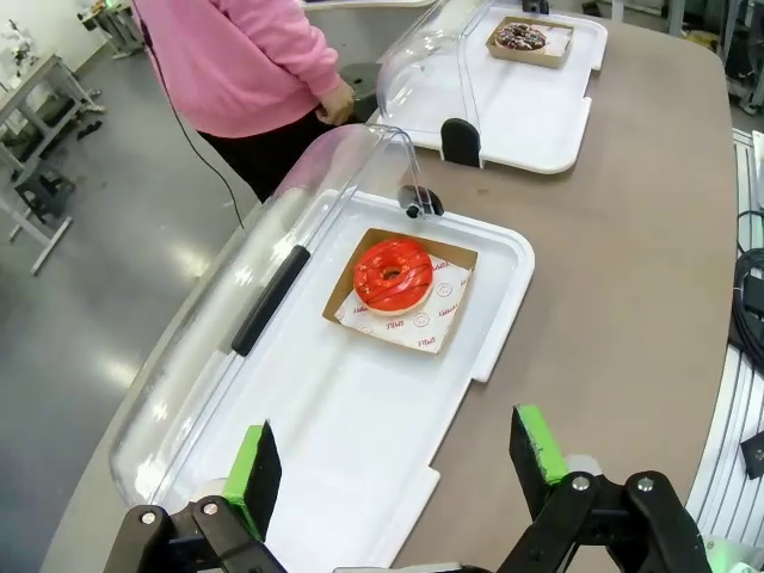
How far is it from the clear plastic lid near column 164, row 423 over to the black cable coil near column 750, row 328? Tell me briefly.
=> Roughly 75.7 cm.
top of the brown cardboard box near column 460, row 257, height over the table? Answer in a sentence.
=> Its top is 3.7 cm up.
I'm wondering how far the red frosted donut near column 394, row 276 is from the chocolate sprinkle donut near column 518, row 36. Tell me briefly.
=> Around 52.0 cm.
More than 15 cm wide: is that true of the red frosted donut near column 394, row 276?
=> No.
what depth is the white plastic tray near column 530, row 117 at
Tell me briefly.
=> Estimated at 59.2 cm.
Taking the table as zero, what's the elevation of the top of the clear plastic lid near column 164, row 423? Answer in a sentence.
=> It reaches 19.3 cm.
